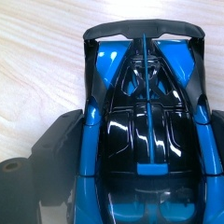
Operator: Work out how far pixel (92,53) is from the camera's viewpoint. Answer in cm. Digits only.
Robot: 9.4
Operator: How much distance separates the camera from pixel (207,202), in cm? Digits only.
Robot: 6.8
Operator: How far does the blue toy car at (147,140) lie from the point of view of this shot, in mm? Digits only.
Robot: 78
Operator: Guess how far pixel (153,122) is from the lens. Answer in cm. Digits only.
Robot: 8.0
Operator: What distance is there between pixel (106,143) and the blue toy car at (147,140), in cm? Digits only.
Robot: 1.7
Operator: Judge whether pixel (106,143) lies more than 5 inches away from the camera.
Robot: No
